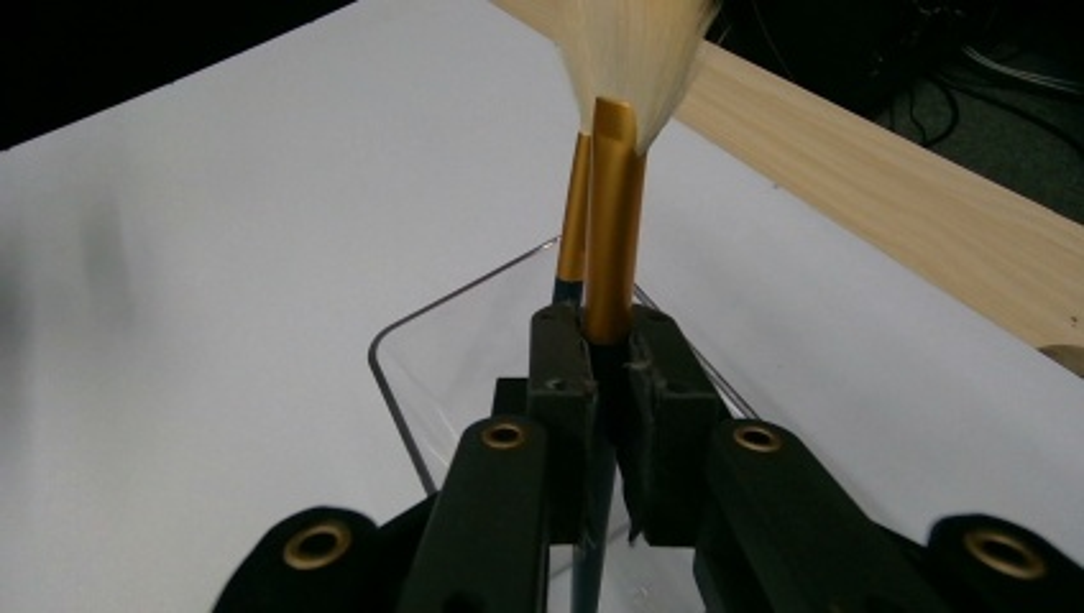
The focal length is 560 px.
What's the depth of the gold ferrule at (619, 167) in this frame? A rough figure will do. The depth is 3 in.
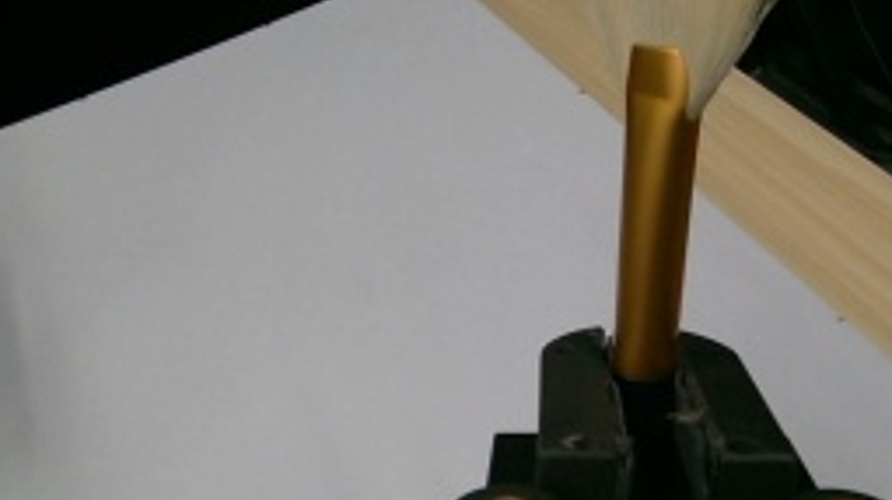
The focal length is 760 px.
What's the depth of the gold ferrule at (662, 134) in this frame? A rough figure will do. The depth is 3 in.
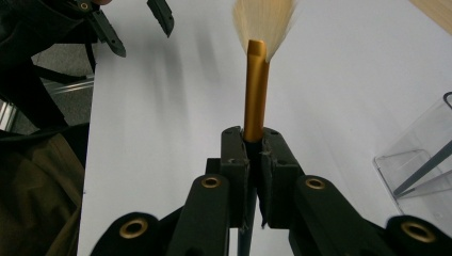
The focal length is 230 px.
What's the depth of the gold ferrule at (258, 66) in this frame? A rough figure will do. The depth is 3 in.
